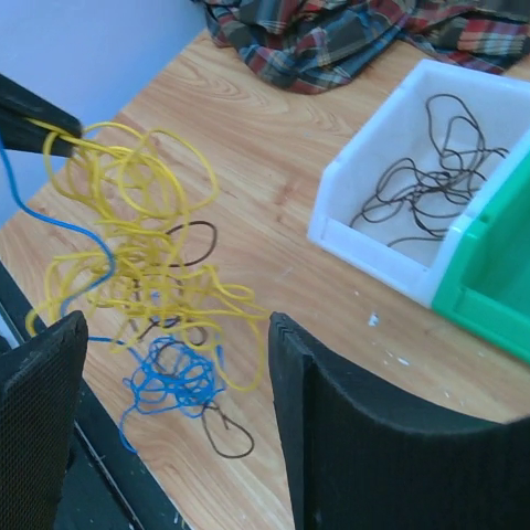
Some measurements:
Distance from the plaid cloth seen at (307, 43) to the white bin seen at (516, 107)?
25.7 cm

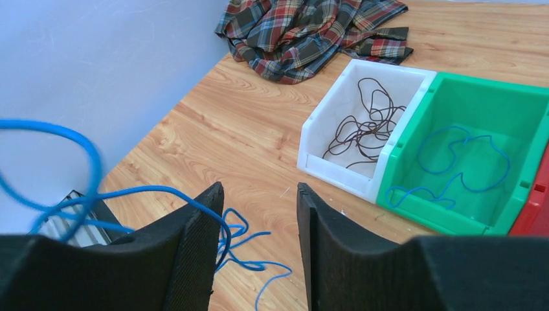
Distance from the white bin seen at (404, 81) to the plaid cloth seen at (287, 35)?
30.1 cm

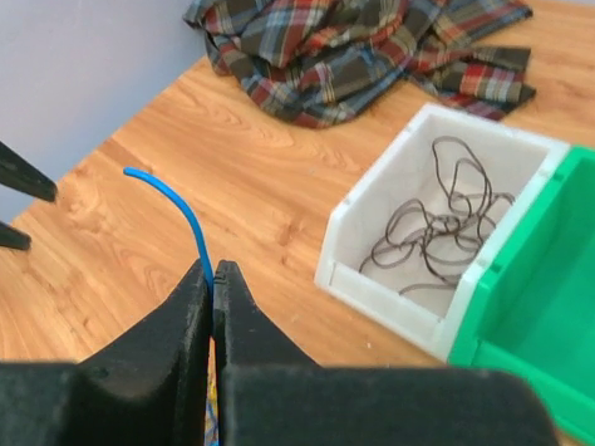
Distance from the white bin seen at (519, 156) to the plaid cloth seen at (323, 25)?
31.3 cm

